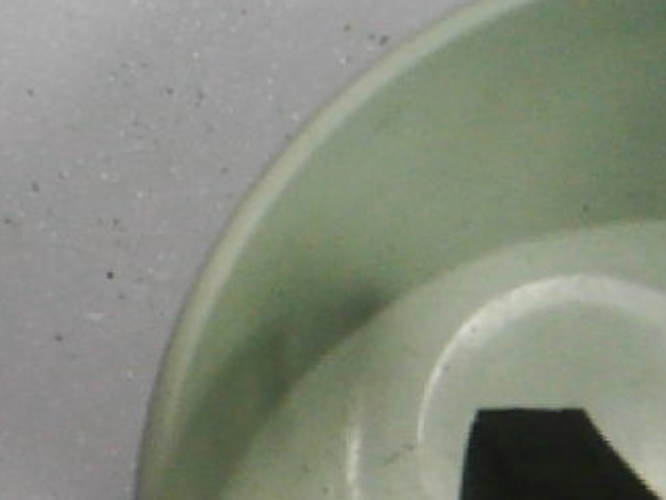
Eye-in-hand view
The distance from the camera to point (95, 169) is 16.9 cm.
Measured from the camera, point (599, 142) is 15.4 cm away.
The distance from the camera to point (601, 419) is 17.1 cm.
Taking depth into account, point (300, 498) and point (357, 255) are 4.1 cm apart.
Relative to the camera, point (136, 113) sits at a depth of 16.9 cm.
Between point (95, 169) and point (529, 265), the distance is 7.4 cm.
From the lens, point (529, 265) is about 16.9 cm away.
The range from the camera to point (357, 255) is 15.0 cm.
